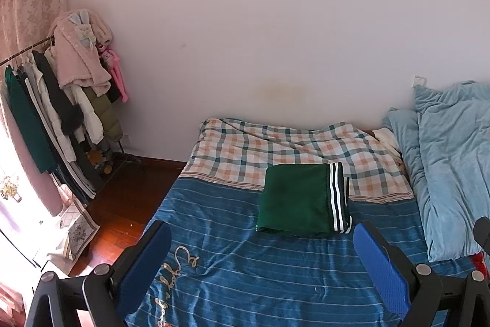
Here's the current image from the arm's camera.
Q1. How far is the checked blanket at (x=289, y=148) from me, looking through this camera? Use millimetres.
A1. Close to 1133 millimetres.

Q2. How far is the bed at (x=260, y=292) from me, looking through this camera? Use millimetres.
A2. Close to 588 millimetres.

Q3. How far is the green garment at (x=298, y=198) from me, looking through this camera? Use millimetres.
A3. Close to 687 millimetres.

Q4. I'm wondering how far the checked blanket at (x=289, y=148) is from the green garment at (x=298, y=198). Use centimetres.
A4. Around 47.6 centimetres, point to point.

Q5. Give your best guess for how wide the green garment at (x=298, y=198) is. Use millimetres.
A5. That'd be about 278 millimetres.

